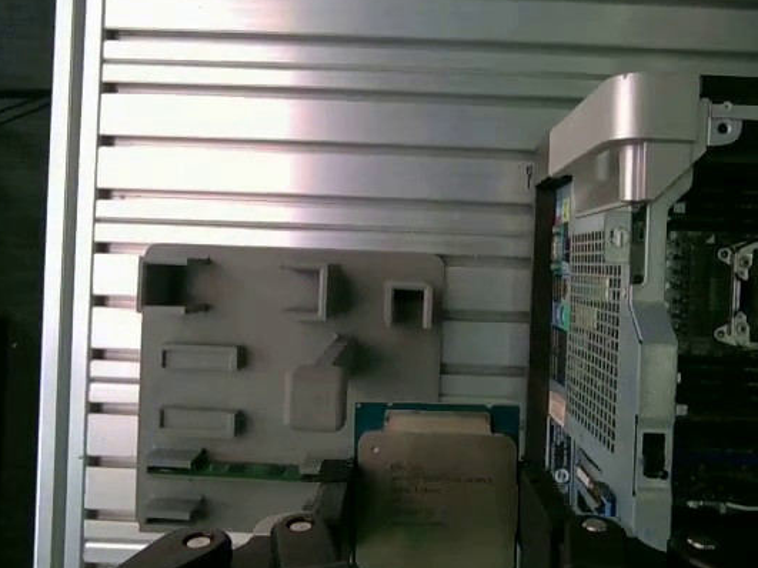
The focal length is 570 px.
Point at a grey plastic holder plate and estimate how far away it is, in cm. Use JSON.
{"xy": [266, 343], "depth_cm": 41.2}
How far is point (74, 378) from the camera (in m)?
0.42
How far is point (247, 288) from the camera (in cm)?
41.3
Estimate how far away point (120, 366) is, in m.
0.42
